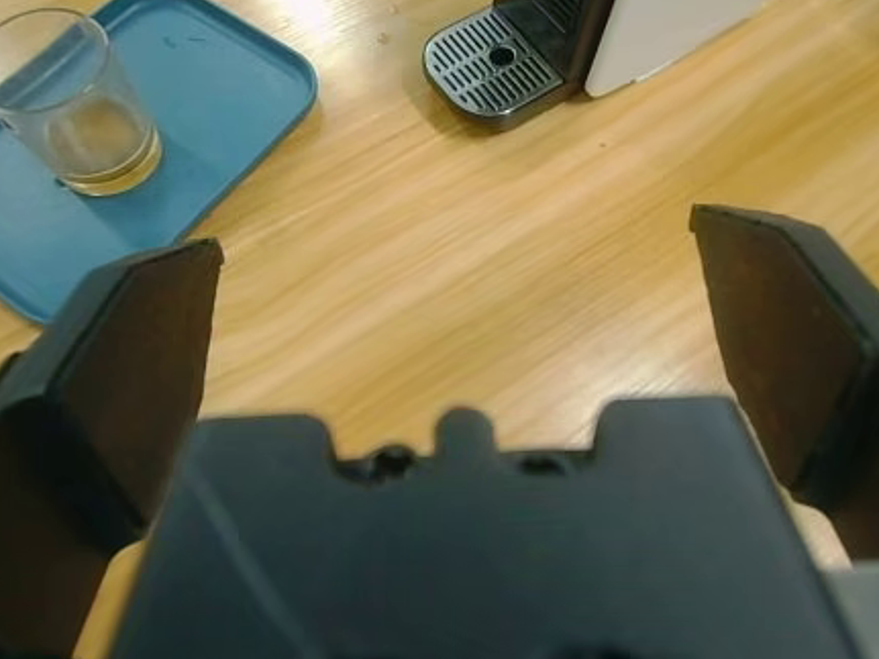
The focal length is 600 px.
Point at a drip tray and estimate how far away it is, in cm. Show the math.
Position in the image: (490, 74)
Edge pixels: (447, 27), (531, 116)
Span in the image = √((531 − 447)² + (116 − 27)²) = 122 px
Actual span ≈ 8.9 cm
Depth = focal length × actual span / span in the image = 600 × 8.9 / 122 = 43.8 cm
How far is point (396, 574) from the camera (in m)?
0.046
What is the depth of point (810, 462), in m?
0.082
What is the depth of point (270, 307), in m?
0.365
